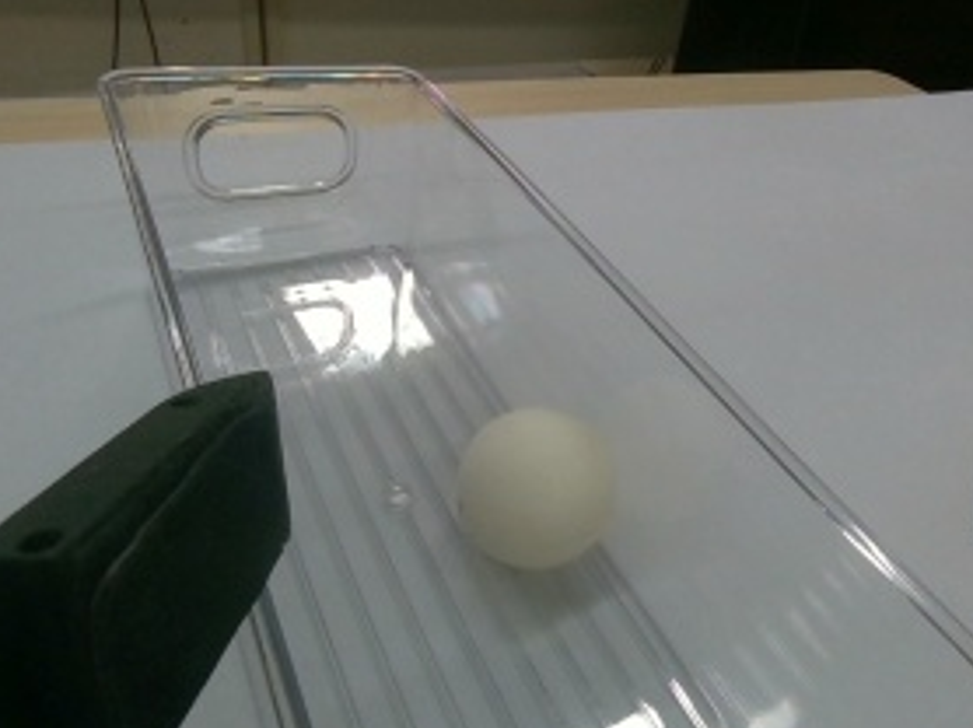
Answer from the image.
the ball at [537, 488] aperture needed - 4.0 cm
the ball at [537, 488] vs the tray at [260, 82] closest - the ball
